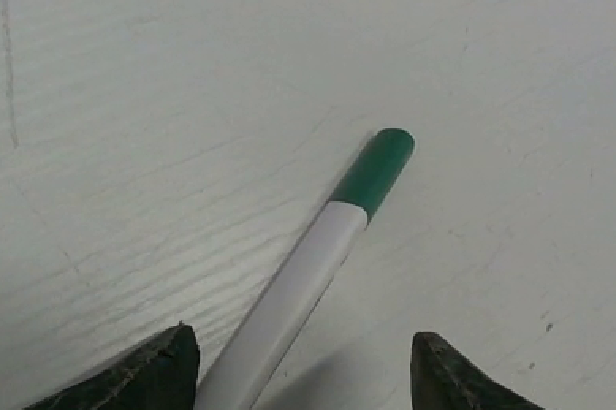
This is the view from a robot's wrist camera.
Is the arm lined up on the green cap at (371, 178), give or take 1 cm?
no
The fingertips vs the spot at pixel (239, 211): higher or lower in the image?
lower
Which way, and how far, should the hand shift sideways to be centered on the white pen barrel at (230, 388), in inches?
left: 0.7 in
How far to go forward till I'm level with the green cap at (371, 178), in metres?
approx. 0.050 m
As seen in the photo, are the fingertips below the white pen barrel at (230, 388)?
no
